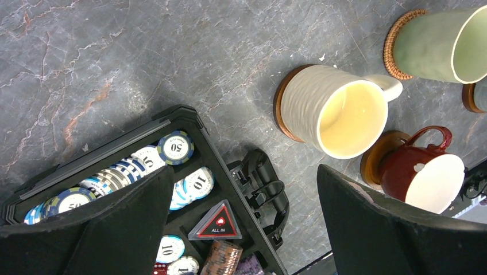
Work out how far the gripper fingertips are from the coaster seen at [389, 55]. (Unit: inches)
13 in
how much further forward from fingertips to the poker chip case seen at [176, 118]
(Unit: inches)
4 in
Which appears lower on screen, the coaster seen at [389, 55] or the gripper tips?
the gripper tips
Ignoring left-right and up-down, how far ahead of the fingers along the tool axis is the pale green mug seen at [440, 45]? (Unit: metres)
0.18 m
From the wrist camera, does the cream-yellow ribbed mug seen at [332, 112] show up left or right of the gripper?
right
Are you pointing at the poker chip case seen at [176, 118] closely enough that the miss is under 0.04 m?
no
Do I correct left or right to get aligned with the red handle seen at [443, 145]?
right
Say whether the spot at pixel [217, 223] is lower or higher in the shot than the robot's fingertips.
lower
